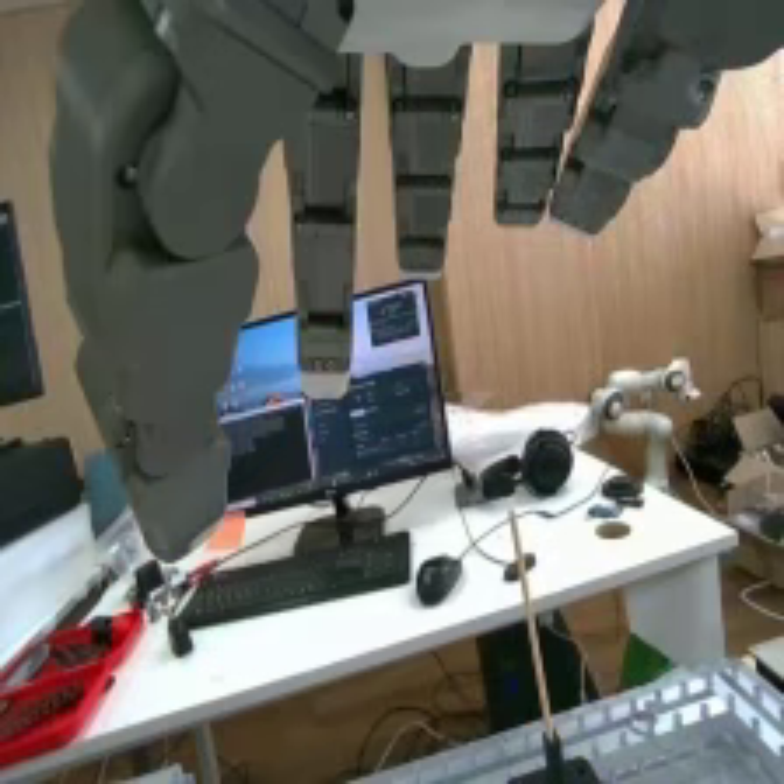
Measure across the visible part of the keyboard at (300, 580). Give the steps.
True size ~ 42.2 cm
Opposite edges: (191, 603), (407, 558)
Size in pixels = sqrt((407 - 191)**2 + (603 - 558)**2) = 221 px
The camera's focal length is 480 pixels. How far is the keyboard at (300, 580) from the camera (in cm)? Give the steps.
Depth = focal length * true size / size in pixels = 480 * 42.2 / 221 = 91.7 cm
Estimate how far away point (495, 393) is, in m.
2.640
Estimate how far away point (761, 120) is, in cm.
278.6
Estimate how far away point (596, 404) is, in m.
2.525
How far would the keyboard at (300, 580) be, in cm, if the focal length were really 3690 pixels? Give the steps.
Depth = focal length * true size / size in pixels = 3690 * 42.2 / 221 = 704.6 cm
